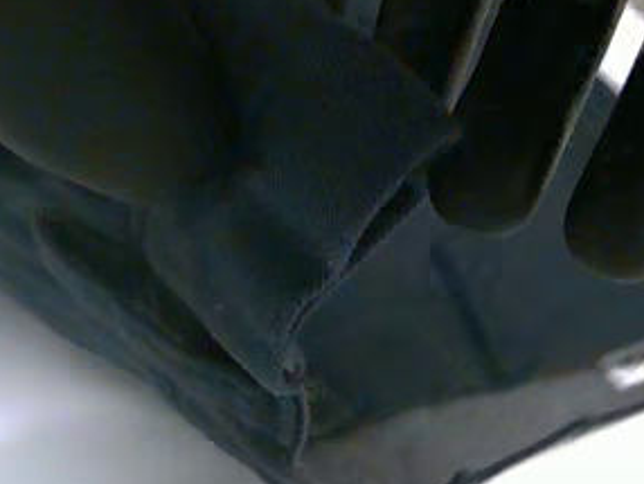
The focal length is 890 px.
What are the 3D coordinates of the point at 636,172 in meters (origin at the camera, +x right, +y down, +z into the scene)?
(0.042, -0.009, 0.116)

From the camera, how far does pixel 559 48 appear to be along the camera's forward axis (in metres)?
0.126

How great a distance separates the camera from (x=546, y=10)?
126 millimetres

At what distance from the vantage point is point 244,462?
0.732 feet

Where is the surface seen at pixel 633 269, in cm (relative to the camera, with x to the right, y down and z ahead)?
(4.2, 0.4, 11.9)

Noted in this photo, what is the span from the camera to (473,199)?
0.428 ft

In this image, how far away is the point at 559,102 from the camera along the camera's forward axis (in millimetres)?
128

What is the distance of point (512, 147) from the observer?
0.128m

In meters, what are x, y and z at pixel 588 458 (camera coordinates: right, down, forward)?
(0.088, 0.071, 0.287)

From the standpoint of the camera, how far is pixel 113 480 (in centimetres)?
21.1

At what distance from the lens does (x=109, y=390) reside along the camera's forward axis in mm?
228

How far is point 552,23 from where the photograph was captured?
0.412ft
